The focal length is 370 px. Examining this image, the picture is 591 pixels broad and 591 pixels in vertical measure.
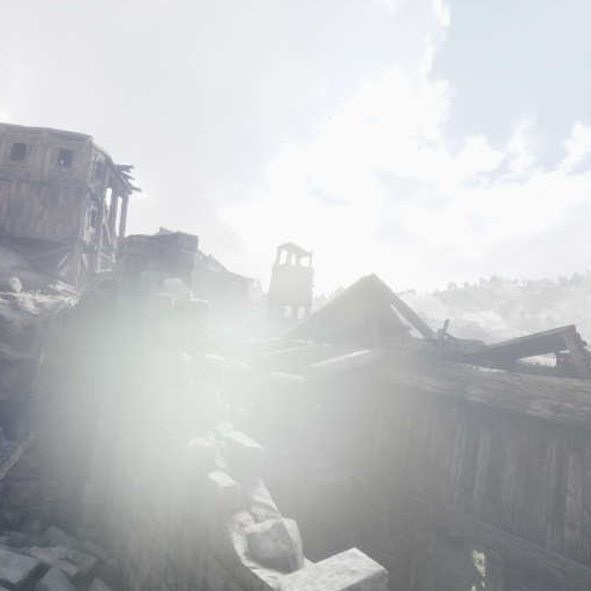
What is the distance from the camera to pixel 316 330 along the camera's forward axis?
12.9m

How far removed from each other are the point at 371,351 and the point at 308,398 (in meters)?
2.27

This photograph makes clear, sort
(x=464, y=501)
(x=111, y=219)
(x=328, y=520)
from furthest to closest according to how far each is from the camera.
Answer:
(x=111, y=219) > (x=328, y=520) > (x=464, y=501)

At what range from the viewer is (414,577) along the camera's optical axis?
7.88m

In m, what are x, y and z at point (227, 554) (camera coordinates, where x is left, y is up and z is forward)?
(0.60, -2.27, 3.16)

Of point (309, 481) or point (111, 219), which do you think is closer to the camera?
point (309, 481)

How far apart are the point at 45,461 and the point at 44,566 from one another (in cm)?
178

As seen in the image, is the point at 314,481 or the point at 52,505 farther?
the point at 314,481

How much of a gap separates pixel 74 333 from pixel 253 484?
4.24 m

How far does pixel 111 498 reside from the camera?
577 cm

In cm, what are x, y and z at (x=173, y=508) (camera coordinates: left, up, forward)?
(141, -245, 411)

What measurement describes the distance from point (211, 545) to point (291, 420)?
28.2 feet

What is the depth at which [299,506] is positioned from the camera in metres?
7.76

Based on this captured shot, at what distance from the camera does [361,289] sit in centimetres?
1621

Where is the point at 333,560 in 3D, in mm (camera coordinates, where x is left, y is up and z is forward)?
(-276, -2024, 2810)

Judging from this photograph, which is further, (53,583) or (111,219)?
(111,219)

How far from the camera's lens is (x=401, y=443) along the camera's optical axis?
8.77 m

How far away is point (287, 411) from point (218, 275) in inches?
1125

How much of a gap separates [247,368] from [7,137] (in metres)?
19.0

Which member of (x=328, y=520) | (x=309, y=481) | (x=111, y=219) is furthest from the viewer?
(x=111, y=219)

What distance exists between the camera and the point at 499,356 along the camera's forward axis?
29.5ft

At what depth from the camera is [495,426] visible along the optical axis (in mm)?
7496

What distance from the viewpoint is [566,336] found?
7.80m
